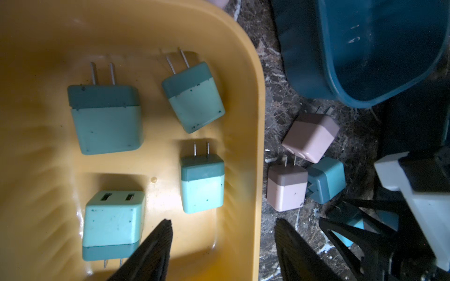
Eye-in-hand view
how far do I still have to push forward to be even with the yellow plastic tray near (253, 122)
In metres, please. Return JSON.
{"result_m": 0.047}
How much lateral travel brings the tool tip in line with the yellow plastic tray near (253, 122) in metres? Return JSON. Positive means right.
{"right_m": 0.023}
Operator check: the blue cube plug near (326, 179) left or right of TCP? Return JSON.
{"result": "right"}
